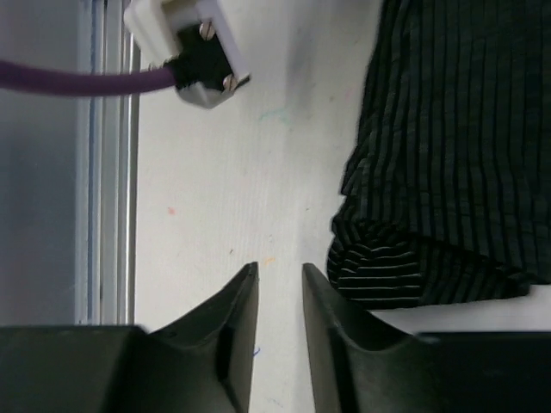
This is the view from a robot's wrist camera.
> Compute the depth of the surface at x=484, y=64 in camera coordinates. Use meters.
0.151
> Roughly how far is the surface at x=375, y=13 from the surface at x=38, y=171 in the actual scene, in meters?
0.409
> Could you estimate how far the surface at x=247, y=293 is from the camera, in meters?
0.114
